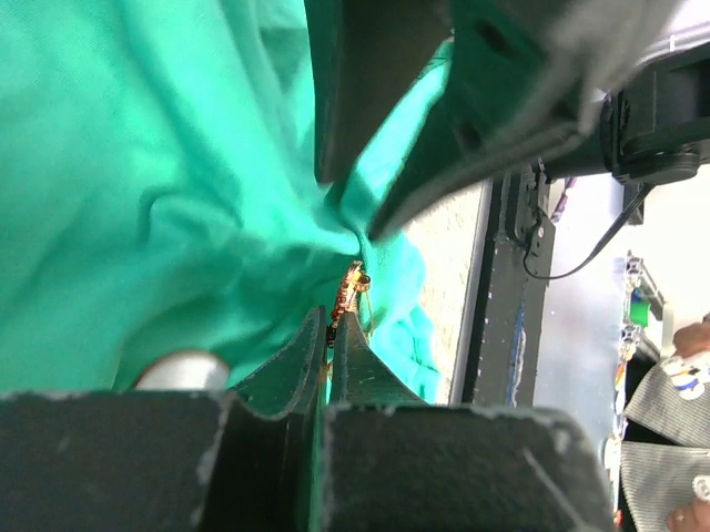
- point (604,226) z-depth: 63 cm
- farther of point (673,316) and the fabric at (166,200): point (673,316)
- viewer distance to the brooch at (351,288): 15 cm
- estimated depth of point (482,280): 35 cm
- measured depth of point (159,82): 14 cm
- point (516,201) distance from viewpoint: 37 cm
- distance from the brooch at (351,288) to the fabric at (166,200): 7 cm
